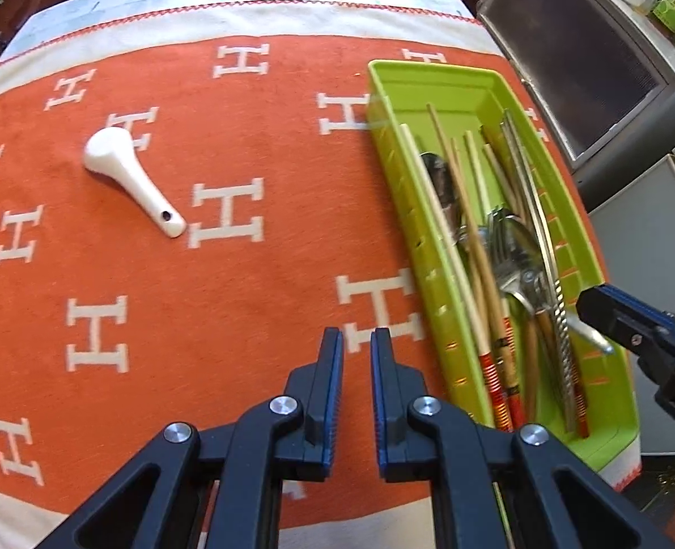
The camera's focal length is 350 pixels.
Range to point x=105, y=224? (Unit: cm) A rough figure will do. 19cm
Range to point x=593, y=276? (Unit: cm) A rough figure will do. 18cm
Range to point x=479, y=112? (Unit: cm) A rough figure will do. 26cm
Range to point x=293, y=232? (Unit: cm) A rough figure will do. 21cm
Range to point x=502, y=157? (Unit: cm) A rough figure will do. 25cm
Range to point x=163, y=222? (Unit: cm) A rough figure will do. 19cm
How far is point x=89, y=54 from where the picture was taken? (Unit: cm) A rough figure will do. 23cm
